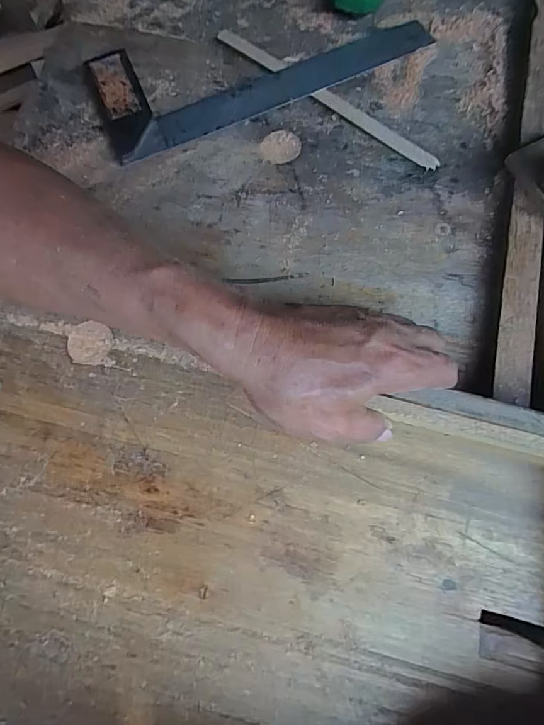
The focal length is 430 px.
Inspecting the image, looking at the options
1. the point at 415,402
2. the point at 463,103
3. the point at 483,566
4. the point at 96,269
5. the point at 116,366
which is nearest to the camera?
the point at 96,269

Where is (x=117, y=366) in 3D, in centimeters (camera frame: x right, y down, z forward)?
(-11.4, 0.1, 31.7)

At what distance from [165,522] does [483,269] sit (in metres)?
0.29

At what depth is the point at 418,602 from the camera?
277mm

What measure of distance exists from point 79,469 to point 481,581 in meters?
0.27

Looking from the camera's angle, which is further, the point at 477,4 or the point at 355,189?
the point at 477,4

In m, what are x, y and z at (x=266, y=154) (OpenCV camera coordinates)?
(-0.005, -0.183, 0.358)

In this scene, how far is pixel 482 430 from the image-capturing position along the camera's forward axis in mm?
245

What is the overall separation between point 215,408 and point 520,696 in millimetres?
245

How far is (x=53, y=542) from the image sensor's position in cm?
29.3

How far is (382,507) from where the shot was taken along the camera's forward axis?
0.947 feet

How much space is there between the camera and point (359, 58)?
0.37 m

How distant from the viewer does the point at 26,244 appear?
0.717ft

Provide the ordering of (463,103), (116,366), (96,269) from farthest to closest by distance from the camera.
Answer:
(463,103)
(116,366)
(96,269)

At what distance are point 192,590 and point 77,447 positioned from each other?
122 mm

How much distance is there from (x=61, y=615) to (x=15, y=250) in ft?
0.74

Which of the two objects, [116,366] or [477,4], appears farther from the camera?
[477,4]

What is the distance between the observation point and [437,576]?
0.28m

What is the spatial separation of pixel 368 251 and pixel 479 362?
116 millimetres

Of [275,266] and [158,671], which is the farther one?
[275,266]

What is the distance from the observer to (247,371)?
214 millimetres

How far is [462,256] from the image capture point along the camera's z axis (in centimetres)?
32.6

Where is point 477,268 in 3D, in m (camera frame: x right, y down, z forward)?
(0.158, -0.074, 0.324)
